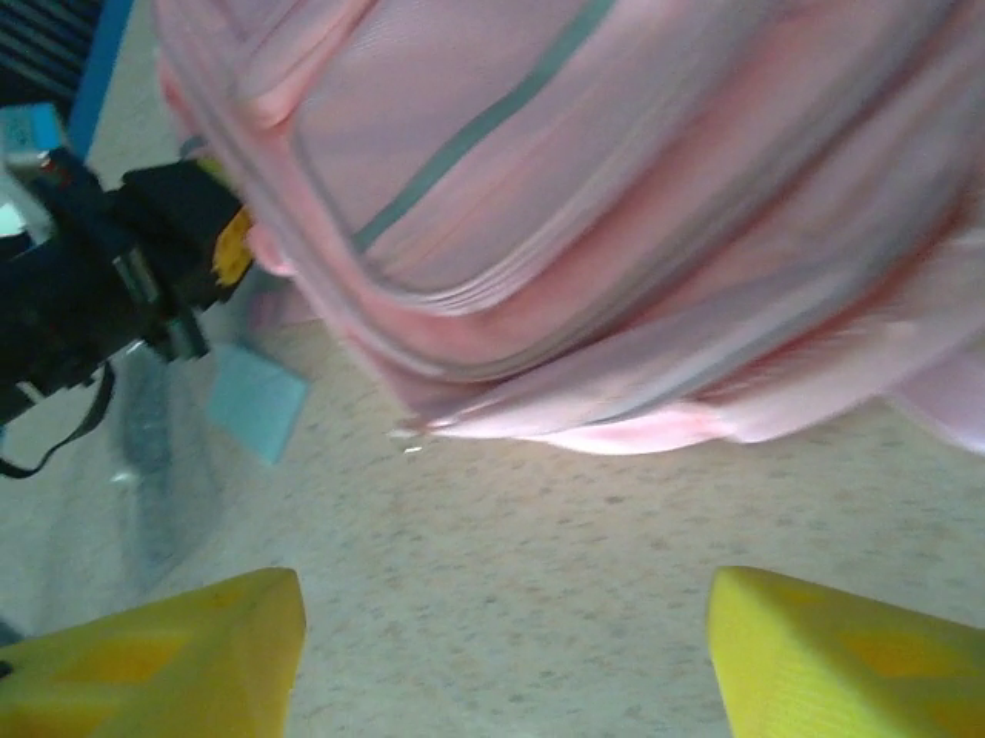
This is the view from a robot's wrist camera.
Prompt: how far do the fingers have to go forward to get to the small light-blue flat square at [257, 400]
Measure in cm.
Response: 25.0 centimetres in the pointing direction.

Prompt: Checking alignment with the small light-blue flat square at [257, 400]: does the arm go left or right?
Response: Left, as far as I can tell.

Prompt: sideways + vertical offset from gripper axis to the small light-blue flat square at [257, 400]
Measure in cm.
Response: Go 14.6 centimetres to the left and 10.2 centimetres down.

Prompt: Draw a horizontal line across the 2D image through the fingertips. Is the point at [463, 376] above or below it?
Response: In the 2D image, the point at [463, 376] is above the fingertips.

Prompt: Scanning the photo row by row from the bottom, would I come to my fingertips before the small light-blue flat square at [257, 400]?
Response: Yes.

